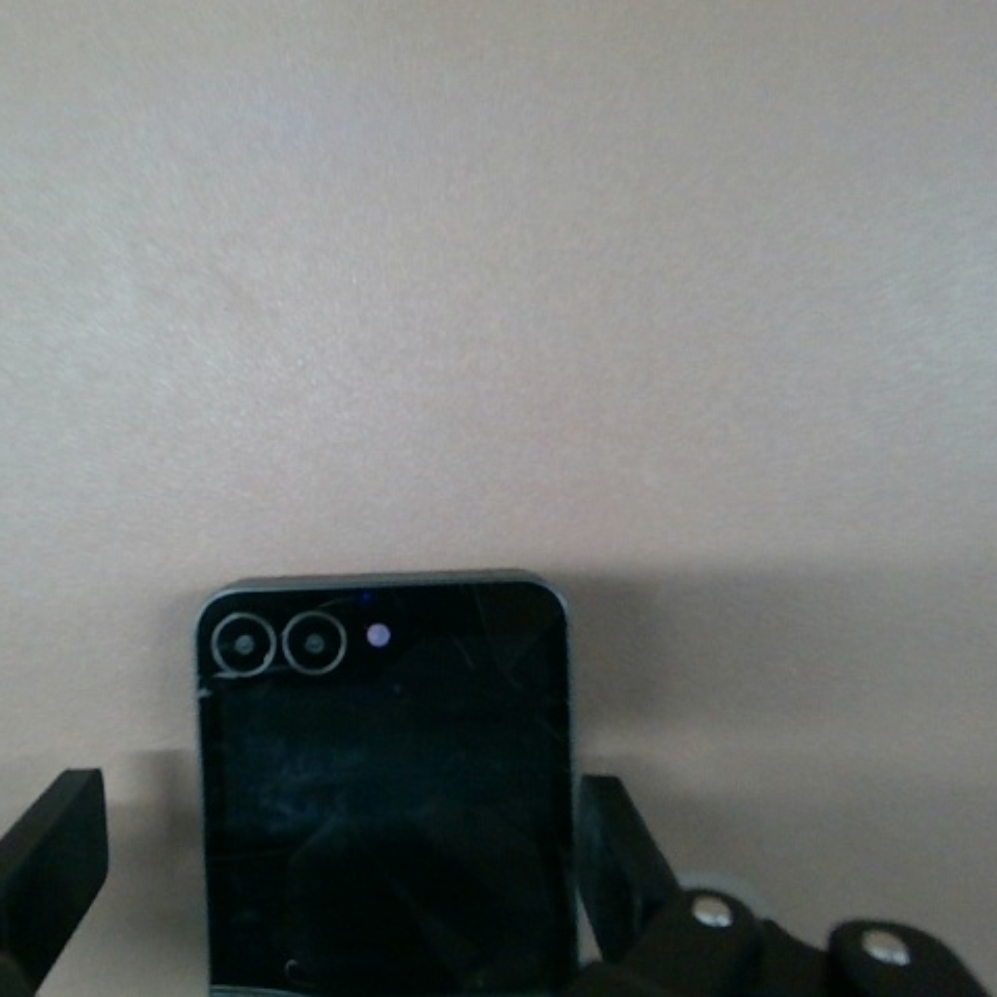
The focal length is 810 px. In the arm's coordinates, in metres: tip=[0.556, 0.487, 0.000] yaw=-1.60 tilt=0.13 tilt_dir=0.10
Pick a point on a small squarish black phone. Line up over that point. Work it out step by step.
Small squarish black phone: pixel (385, 717)
Where the gripper would land: (349, 794)
Offset right in the picture ≈ 0.007 m
Offset up in the picture ≈ 0.018 m
Picture right, in the arm's axes = (cos(yaw), sin(yaw)) = (cos(-1.60), sin(-1.60)) = (-0.029, -1.000)
Picture up, in the arm's axes = (-sin(yaw), cos(yaw)) = (1.000, -0.029)
Move = offset right × picture right + offset up × picture up = 0.007 × (-0.029, -1.000) + 0.018 × (1.000, -0.029) = (0.018, -0.008) m
Goal = tip + move = (0.556, 0.487) + (0.018, -0.008) = (0.574, 0.479) m
Length of the move = √(0.018² + (-0.008)²) = 0.01970 m
Lined up already (within 0.02 m)? 0.01970 < 0.02, so yes
